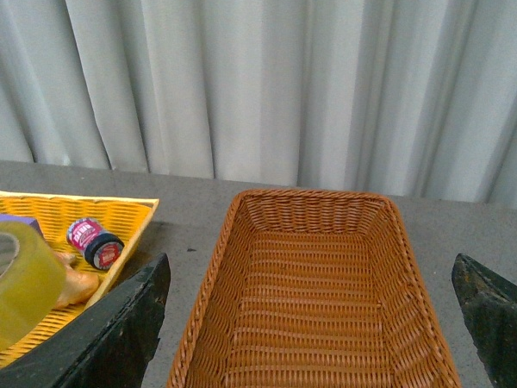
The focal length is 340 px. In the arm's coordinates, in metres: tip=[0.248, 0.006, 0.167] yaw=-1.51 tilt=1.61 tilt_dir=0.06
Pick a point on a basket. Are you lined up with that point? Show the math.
Basket: pixel (313, 299)
Going straight down, the gripper lands: below the picture
Offset right in the picture ≈ 0.031 m
Offset up in the picture ≈ 0.231 m
Picture right, in the arm's axes = (cos(yaw), sin(yaw)) = (cos(-1.51), sin(-1.51)) = (0.061, -0.998)
Picture up, in the arm's axes = (-sin(yaw), cos(yaw)) = (0.998, 0.061)
Move = offset right × picture right + offset up × picture up = 0.031 × (0.061, -0.998) + 0.231 × (0.998, 0.061) = (0.232, -0.017) m
Target = tip + move = (0.248, 0.006) + (0.232, -0.017) = (0.480, -0.011) m
Length of the move = √(0.232² + (-0.017)²) = 0.233 m
Lined up (within 0.02 m)? 0.233 ≥ 0.02, so no
